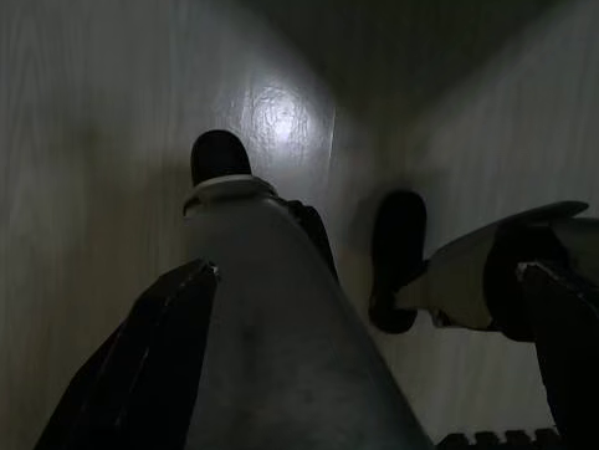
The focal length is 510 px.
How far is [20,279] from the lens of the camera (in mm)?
589

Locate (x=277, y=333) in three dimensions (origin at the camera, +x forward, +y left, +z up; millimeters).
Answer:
(142, 6, -30)

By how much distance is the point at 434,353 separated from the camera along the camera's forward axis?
0.661 m

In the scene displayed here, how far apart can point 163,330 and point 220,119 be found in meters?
0.523

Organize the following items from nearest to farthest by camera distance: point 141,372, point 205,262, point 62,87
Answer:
point 141,372 < point 205,262 < point 62,87

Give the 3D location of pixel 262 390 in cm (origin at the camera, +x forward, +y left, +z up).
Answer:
(12.4, 0.9, -4.0)

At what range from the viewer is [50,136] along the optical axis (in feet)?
1.877

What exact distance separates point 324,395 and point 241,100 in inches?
19.66

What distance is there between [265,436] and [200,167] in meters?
0.451

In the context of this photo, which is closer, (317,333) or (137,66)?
(317,333)

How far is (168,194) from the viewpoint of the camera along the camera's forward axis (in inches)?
23.14

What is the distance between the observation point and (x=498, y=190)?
624 mm

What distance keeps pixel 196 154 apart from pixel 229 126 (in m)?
0.054

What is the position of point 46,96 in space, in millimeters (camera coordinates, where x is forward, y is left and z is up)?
(566, 274, 140)

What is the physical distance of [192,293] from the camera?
0.099 m

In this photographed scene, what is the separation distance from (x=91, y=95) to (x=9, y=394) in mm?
365

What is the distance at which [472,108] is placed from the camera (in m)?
0.612

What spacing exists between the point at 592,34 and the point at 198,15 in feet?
1.578

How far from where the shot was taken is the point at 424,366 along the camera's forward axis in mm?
660

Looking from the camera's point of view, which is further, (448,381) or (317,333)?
(448,381)

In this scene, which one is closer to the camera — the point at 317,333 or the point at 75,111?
the point at 317,333

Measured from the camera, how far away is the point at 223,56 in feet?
1.882

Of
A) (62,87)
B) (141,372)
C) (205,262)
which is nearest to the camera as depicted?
(141,372)
